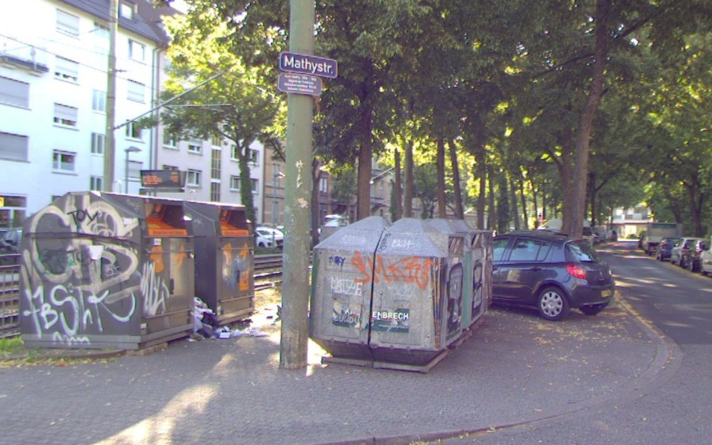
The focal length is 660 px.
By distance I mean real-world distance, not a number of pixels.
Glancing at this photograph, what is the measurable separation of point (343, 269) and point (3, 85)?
1498 inches

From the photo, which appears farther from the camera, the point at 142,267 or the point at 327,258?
the point at 142,267

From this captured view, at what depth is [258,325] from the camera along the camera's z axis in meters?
9.77

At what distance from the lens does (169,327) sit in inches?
339

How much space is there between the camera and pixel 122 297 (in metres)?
7.89

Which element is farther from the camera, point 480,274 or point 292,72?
point 480,274

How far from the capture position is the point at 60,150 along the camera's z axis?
44250 millimetres

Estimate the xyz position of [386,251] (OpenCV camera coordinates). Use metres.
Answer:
(0.33, 0.29, 7.10)

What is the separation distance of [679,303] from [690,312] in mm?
1430

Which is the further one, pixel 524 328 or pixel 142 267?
pixel 524 328

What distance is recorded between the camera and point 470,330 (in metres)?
9.61

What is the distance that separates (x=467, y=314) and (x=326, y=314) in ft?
8.45

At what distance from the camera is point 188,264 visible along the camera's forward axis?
9.83m

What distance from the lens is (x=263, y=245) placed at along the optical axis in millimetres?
34698

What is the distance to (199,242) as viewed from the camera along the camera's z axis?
9.76 m

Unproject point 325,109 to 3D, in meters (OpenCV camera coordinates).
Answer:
(-0.61, -2.29, 14.00)

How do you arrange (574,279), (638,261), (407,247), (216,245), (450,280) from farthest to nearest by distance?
(638,261) → (574,279) → (216,245) → (450,280) → (407,247)

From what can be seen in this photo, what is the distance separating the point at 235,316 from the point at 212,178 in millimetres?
51101

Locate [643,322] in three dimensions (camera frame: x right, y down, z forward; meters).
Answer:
(5.11, 1.70, 11.36)

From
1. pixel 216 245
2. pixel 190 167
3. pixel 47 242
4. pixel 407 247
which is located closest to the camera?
pixel 407 247

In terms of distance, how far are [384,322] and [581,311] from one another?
6.52 metres

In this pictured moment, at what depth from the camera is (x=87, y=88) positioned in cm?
4479

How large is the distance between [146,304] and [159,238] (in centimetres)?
82
